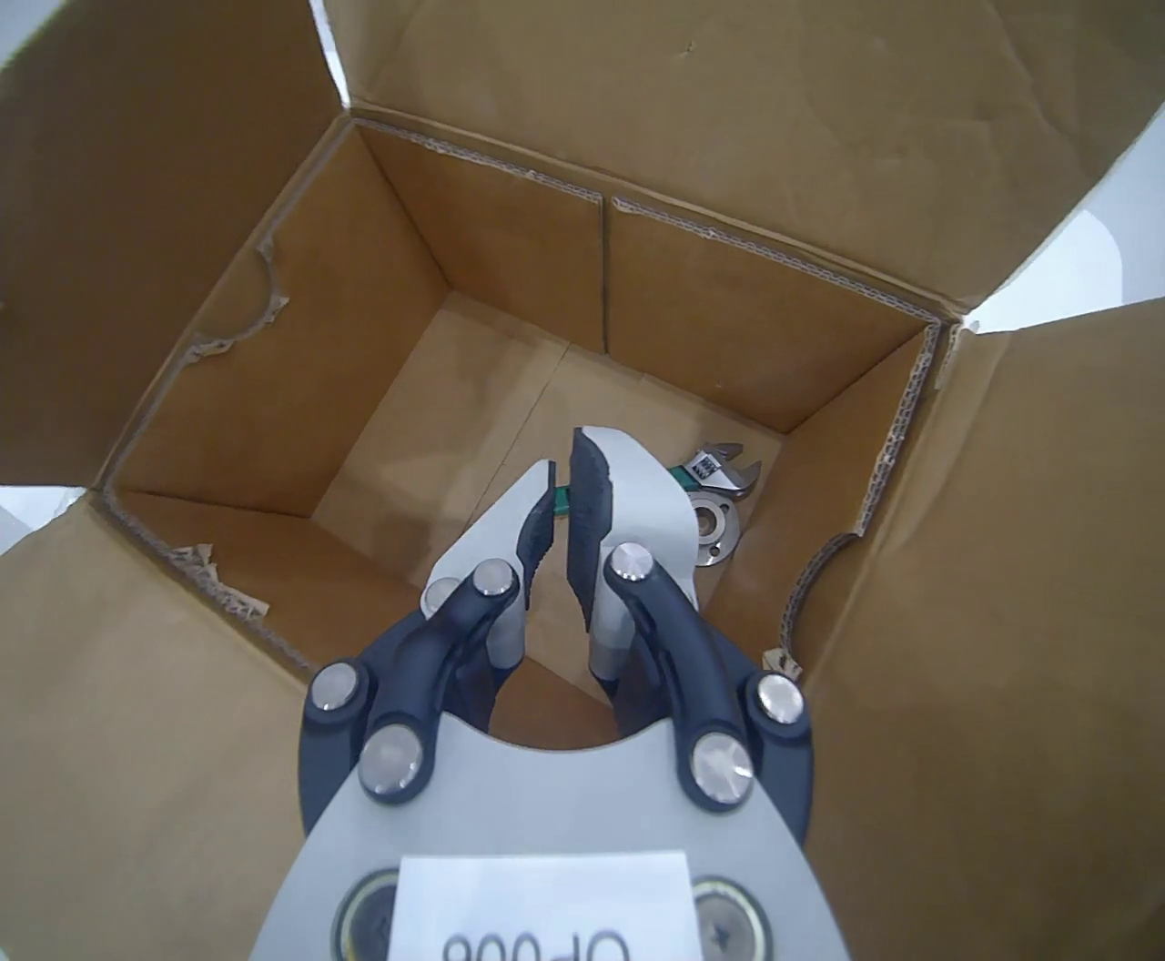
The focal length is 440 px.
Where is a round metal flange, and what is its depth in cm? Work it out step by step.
Location: (717, 519)
Edges: (712, 492), (720, 561)
Apparent size = √((720 − 712)² + (561 − 492)²) = 69 px
Real size ≈ 4.6 cm
Distance from the camera = focal length × real size / apparent size = 440 × 4.6 / 69 = 29.3 cm
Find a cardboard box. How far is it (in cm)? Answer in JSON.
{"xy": [297, 331], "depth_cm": 25.3}
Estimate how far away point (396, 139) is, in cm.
21.6
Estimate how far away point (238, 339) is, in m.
0.222
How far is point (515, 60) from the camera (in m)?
0.152
